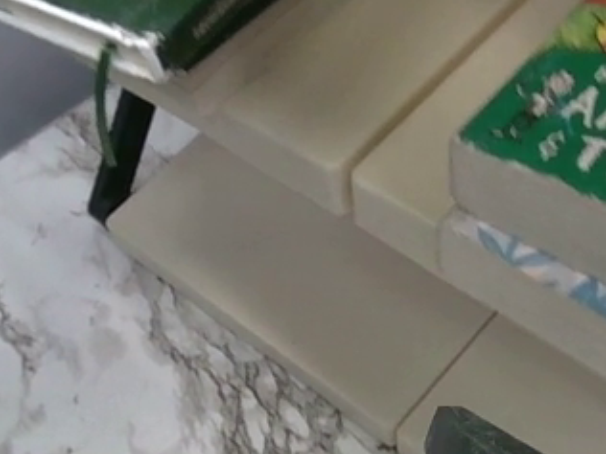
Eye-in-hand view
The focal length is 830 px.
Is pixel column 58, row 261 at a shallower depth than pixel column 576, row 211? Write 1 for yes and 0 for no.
0
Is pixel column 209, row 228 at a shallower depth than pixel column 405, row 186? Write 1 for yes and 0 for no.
0
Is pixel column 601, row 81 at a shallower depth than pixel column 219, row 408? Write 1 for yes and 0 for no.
1
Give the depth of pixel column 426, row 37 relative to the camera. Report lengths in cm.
27.7
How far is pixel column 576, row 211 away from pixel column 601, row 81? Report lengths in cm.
3.3
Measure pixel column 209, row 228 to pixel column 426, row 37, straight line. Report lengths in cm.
25.7
